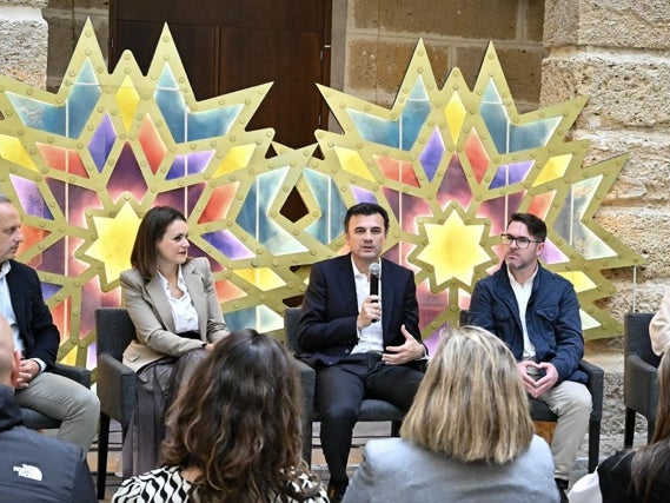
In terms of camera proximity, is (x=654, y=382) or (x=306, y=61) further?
(x=306, y=61)

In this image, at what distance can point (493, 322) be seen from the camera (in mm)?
5959

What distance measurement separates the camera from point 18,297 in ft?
17.8

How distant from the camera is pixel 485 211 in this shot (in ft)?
21.7

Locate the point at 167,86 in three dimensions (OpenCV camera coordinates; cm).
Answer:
(-76, -75, 617)

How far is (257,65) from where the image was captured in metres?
7.92

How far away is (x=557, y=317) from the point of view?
235 inches

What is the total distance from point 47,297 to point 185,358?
866 mm

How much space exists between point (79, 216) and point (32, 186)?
24 cm

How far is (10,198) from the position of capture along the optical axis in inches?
233

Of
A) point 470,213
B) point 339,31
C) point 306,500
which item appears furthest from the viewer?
point 339,31

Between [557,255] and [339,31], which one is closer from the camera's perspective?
[557,255]

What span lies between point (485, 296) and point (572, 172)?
1.05 metres

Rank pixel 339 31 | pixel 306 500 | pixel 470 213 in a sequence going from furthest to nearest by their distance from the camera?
pixel 339 31 > pixel 470 213 > pixel 306 500

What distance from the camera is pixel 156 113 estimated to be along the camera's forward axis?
242 inches

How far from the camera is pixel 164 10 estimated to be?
7.74 metres

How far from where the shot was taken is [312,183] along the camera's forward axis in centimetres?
635

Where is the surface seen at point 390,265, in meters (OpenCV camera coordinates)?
(0.25, 0.06, 5.98)

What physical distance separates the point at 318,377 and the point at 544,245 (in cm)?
161

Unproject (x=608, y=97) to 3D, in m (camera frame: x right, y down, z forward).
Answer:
(1.36, -0.77, 6.68)

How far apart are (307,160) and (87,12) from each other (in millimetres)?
2028

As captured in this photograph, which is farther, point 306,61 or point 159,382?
point 306,61

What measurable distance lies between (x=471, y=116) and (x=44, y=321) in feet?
7.64
